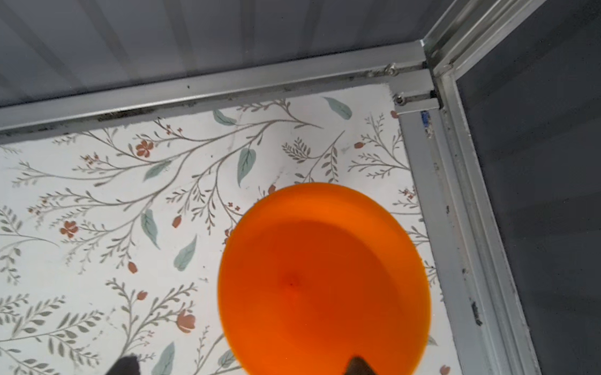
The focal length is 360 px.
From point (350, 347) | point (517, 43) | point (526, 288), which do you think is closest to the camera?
point (350, 347)

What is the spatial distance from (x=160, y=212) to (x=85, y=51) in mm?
142

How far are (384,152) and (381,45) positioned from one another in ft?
0.374

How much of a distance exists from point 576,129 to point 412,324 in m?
0.225

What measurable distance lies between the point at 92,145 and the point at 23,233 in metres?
0.093

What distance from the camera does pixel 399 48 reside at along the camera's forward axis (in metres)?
0.380

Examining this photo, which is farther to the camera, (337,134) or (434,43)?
(434,43)

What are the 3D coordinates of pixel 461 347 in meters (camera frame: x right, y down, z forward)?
(0.125, 0.120, 0.322)

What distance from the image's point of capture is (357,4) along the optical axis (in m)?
0.307

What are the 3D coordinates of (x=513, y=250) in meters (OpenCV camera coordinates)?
(0.192, 0.054, 0.376)

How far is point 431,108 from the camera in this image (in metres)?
0.374

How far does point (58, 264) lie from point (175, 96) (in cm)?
17.8

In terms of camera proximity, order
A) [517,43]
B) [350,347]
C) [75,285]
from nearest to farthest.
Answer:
[350,347]
[75,285]
[517,43]

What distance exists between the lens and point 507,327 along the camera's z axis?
35.8 cm

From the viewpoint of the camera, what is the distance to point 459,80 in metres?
0.402

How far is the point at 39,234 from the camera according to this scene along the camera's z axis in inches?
11.22

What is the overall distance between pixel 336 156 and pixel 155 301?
196mm

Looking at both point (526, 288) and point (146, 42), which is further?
point (526, 288)

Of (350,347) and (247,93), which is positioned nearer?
(350,347)

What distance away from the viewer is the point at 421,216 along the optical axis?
333 mm

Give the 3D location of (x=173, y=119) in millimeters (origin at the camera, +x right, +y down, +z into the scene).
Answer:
(-119, -59, 317)

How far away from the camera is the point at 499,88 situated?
0.355 metres

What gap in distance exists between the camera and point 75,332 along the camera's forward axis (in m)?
0.277
